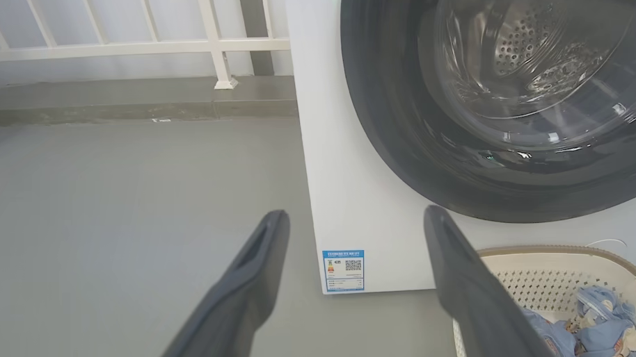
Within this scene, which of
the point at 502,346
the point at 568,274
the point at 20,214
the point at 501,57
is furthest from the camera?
the point at 20,214

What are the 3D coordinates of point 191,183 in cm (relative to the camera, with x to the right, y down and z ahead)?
(-31.8, 1.3, 93.0)

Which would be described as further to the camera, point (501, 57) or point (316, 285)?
point (316, 285)

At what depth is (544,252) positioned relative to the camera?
19.58 inches

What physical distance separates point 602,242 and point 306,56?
0.549 metres

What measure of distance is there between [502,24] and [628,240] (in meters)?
0.432

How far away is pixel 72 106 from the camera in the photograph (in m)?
1.155

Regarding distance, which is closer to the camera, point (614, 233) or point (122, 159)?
point (614, 233)

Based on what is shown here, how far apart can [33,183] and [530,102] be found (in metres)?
1.170

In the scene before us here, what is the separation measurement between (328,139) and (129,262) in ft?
1.745

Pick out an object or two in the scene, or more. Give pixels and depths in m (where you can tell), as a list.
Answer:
- door (394, 108): 0.361 m
- white railing (101, 48)

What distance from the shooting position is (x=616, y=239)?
1.640 feet

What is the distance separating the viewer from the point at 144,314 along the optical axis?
0.632 m

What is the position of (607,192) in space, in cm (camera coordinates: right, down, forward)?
(36.8, 2.0, 39.0)

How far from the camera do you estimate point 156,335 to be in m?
0.597

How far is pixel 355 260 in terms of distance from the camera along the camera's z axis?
54.1cm

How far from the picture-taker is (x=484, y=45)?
1.231 ft

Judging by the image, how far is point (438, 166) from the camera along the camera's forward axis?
1.303 feet
